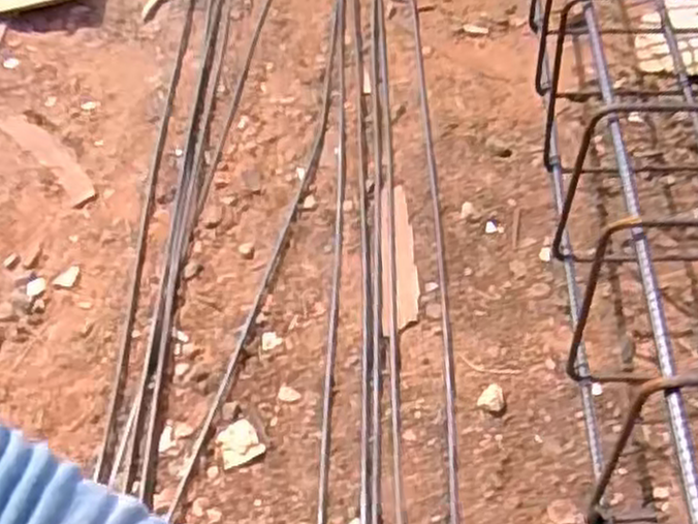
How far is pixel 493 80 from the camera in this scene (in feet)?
4.046

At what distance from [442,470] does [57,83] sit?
2.781ft

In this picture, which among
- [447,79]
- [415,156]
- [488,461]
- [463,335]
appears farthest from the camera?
[447,79]

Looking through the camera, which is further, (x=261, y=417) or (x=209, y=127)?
(x=209, y=127)

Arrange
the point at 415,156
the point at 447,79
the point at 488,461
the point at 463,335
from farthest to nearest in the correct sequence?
1. the point at 447,79
2. the point at 415,156
3. the point at 463,335
4. the point at 488,461

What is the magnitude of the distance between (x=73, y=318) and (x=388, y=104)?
53.7 cm

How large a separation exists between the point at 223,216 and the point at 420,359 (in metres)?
0.332

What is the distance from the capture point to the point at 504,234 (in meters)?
1.020

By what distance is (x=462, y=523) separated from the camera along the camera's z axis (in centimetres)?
78.6

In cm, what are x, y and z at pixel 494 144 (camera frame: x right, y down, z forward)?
(20.5, -16.6, 113.0)

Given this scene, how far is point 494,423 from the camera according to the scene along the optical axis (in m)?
0.844

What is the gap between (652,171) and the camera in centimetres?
108.2

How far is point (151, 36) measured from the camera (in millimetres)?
1320

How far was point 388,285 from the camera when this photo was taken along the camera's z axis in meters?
0.978

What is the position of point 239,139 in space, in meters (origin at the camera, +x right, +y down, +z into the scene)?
(-0.154, -0.173, 1.148)

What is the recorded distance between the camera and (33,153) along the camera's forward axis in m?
1.147

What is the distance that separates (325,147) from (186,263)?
0.888ft

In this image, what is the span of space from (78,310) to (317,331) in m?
0.283

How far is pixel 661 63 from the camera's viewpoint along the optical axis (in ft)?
4.024

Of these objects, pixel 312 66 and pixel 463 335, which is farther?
pixel 312 66

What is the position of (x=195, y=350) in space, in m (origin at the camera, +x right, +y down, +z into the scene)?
(-0.173, 0.100, 0.924)

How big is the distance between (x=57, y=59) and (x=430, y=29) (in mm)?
601

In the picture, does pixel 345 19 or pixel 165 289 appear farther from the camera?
pixel 345 19
